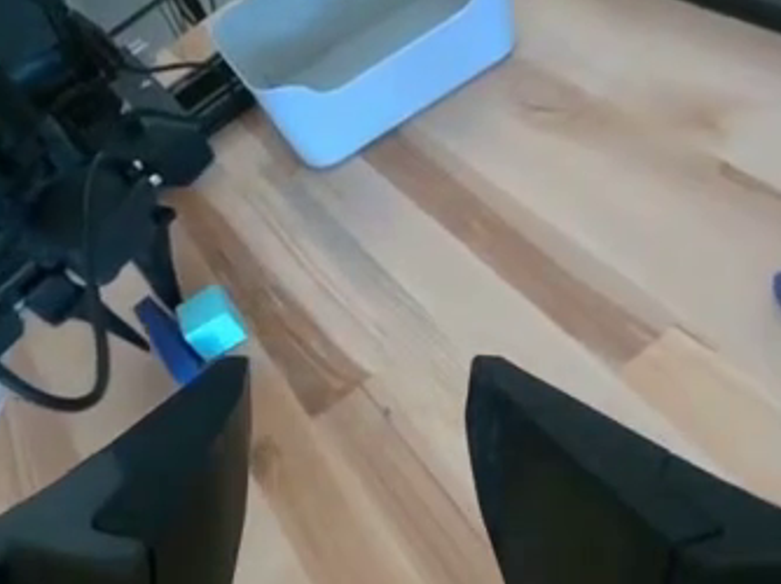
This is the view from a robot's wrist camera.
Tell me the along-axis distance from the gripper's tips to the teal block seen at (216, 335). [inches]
Approx. 12.7 inches.
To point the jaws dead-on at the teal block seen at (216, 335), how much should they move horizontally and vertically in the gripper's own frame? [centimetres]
Left 5.6 centimetres / down 15.0 centimetres.
